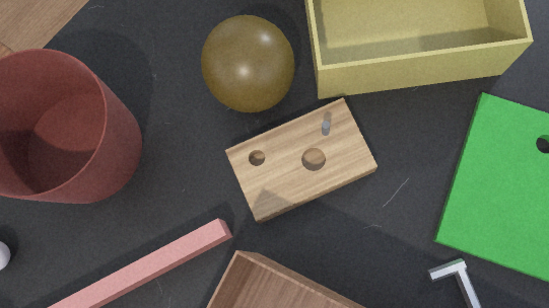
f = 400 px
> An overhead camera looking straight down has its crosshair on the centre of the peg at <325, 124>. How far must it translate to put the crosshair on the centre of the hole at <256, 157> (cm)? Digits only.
5.4
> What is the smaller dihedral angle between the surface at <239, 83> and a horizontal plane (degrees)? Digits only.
48
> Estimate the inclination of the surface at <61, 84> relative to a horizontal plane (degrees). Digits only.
84
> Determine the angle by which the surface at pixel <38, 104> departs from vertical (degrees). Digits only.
6
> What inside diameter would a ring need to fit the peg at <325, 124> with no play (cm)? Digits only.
0.6
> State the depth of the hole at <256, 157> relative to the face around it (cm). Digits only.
1.1
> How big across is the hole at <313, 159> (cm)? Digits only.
1.8
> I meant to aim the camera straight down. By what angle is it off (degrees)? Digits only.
17
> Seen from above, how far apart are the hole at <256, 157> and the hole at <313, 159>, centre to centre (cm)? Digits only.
4.2
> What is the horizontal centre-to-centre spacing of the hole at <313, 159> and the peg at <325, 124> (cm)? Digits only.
2.2
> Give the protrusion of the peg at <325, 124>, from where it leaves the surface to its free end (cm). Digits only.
1.7
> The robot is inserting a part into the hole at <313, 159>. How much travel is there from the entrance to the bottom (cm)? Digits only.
1.0
